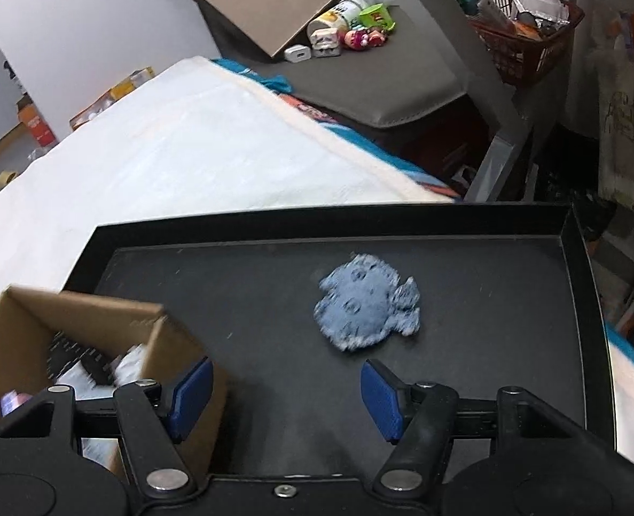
Which is the more faraway one, point (300, 32) or the black tray near (516, 344)?
=> Point (300, 32).
Compute the depth of point (549, 425) in camera coordinates.
=> 7.5 centimetres.
Locate a flat blue knitted toy with one point.
=> (361, 309)
checking depth order, point (517, 181) or point (94, 22) nearer the camera?
=> Point (517, 181).
